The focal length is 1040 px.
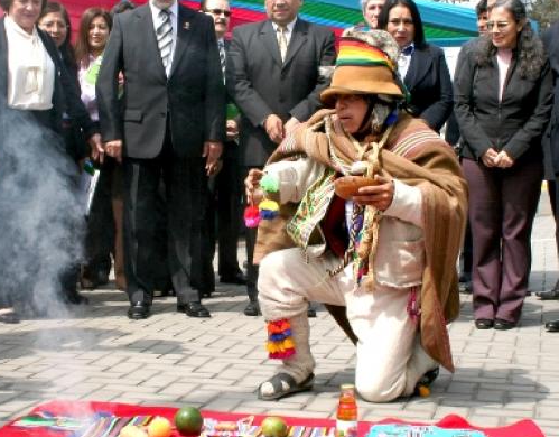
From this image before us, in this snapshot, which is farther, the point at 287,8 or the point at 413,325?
the point at 287,8

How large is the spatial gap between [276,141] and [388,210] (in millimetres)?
2605

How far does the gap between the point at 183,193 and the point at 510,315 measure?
2.47 meters

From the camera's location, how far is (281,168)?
5.18 metres

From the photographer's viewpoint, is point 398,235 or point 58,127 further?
point 58,127

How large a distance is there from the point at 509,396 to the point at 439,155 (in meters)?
1.25

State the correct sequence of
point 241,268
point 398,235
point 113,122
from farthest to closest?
point 241,268 > point 113,122 > point 398,235

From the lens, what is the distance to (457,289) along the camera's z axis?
5.29 m

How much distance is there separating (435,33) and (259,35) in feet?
36.1

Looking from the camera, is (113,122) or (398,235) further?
(113,122)

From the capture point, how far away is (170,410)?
4616mm

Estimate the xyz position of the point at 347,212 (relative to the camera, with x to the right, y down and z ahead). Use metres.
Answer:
(0.33, -0.03, 5.11)

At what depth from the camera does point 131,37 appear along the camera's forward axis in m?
7.43

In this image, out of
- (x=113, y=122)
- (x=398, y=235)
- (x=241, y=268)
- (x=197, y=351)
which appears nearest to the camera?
(x=398, y=235)

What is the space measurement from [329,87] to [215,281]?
15.3 feet

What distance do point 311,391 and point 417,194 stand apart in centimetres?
116

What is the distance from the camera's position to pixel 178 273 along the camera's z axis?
25.0 ft

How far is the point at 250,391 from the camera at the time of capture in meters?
5.20

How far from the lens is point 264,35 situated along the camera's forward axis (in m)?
7.55

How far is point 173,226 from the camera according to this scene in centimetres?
759

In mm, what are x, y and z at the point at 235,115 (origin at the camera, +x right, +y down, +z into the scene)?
(-392, -918, 9308)

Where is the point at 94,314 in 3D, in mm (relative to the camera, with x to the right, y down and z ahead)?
(-1348, 699, 7516)

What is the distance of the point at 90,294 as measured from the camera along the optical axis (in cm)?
853
